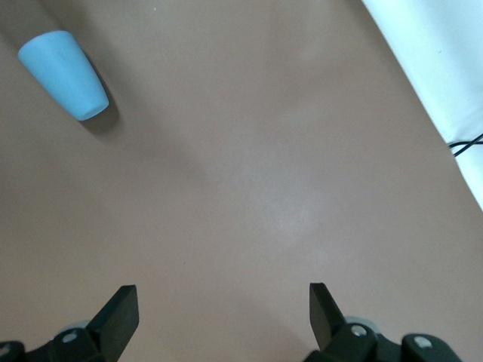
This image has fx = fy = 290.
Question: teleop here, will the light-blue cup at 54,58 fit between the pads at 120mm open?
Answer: yep

